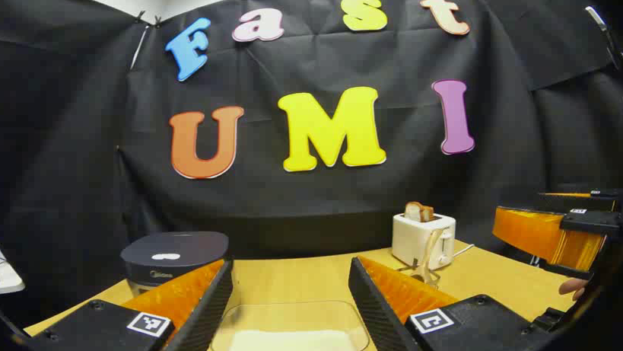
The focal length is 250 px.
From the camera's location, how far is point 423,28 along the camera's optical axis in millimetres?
654

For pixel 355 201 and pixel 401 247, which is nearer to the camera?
pixel 401 247

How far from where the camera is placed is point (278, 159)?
2.528ft

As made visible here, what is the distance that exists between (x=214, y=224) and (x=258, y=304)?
41.3 centimetres

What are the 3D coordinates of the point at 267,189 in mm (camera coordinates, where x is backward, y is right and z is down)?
(-769, -142, 54)

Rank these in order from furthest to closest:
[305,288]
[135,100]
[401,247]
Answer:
[135,100]
[401,247]
[305,288]

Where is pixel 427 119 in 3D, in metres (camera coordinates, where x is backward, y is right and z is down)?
(-0.682, 0.371, -0.192)

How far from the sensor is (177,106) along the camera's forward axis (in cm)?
81.9

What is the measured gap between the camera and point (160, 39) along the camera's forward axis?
829mm

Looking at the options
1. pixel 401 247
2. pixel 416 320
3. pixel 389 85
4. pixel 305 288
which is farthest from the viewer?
pixel 389 85

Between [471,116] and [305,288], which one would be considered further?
[471,116]

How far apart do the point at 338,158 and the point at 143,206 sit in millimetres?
783

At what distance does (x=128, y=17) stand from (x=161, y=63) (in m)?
0.46

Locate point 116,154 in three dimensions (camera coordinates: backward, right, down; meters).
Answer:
(-0.767, -0.814, -0.086)

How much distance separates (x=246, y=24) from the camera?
795mm

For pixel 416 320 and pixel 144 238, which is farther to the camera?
pixel 144 238

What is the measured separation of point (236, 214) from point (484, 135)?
35.24 inches

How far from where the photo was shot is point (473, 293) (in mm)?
354

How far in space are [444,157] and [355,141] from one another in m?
0.30

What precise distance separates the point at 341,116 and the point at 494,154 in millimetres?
566

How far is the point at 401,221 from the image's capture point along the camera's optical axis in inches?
25.50

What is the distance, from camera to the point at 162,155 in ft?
2.58

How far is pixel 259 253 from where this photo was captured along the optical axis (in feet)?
2.56
